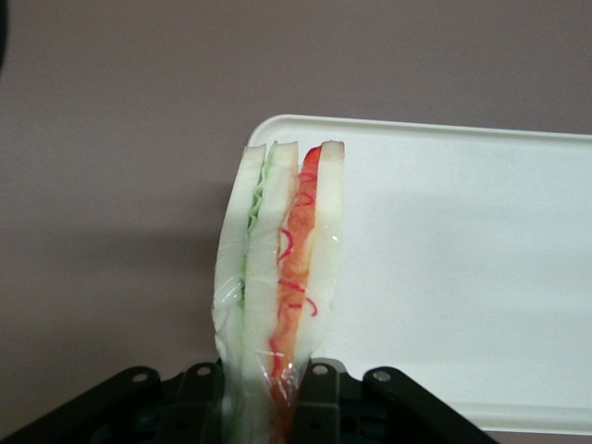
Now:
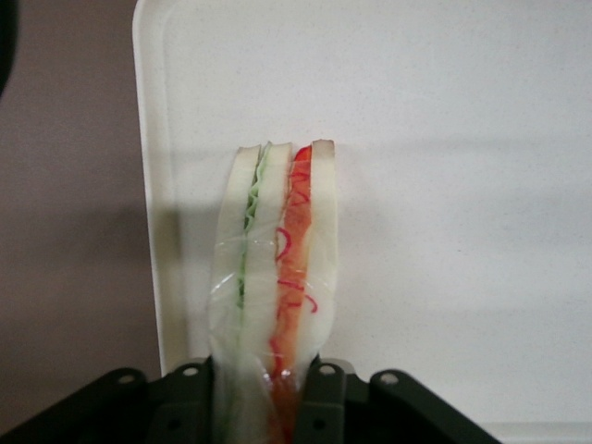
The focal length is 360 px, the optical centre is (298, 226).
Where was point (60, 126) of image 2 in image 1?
[188, 195]
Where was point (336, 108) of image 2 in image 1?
[357, 200]
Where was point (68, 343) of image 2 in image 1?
[173, 331]
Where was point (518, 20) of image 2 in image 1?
[463, 161]
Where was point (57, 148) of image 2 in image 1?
[185, 208]
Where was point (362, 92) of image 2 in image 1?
[373, 192]
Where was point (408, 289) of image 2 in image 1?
[392, 311]
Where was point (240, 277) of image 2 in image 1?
moved
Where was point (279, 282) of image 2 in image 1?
moved
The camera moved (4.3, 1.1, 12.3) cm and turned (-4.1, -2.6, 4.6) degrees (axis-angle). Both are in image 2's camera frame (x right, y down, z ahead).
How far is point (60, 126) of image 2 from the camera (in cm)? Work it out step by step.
In image 1: (188, 195)
Lens distortion: small
Corrected for the turn = (188, 195) rotated by (4.1, 2.6, -4.6) degrees = (202, 178)
Parallax in x = 202 - 60 = 142 px
Pixels from centre = 202 - 298 = -96 px
Depth = (focal length · move right - pixels from centre · move ahead) / parallax = (360 · 4.3 - (-96) · 12.3) / 142 = (1548 - (-1180.8)) / 142 = 2728.8 / 142 = 19.2 cm
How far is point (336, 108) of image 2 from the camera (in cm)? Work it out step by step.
In image 1: (357, 200)
Lens distortion: small
Corrected for the turn = (357, 200) rotated by (4.1, 2.6, -4.6) degrees = (371, 168)
Parallax in y = 168 - 108 = 60 px
Pixels from centre = 168 - 226 = -58 px
Depth = (focal length · move down - pixels from centre · move ahead) / parallax = (360 · 1.1 - (-58) · 12.3) / 60 = (396 - (-713.4)) / 60 = 1109.4 / 60 = 18.5 cm
